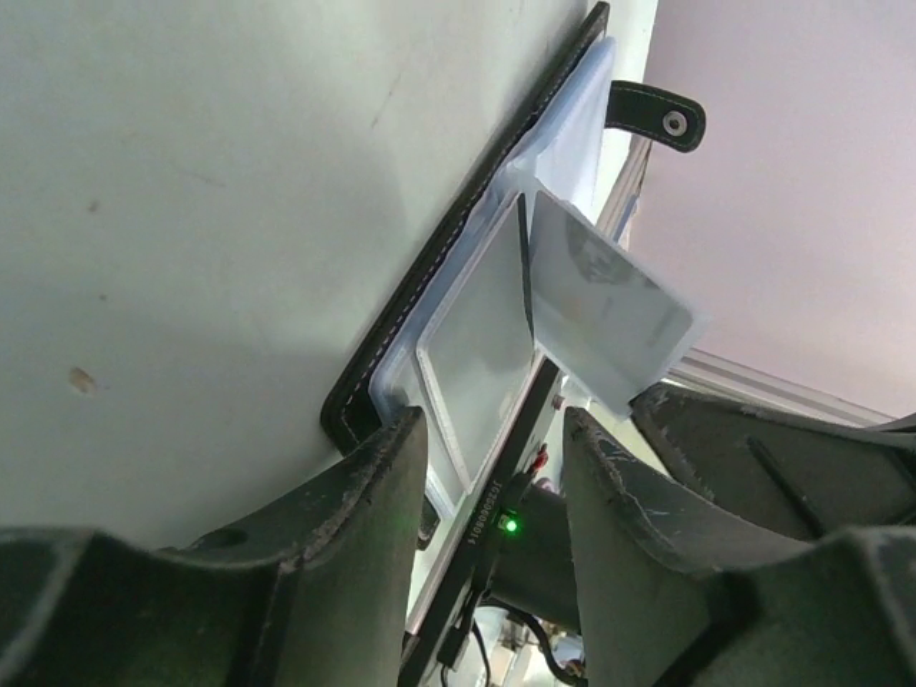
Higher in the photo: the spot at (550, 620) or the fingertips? the fingertips
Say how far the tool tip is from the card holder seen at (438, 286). 34 millimeters
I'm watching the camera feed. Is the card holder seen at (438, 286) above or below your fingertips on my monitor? above
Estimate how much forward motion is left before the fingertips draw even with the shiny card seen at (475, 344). 30 millimeters
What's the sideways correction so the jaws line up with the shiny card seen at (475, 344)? left 4 millimeters
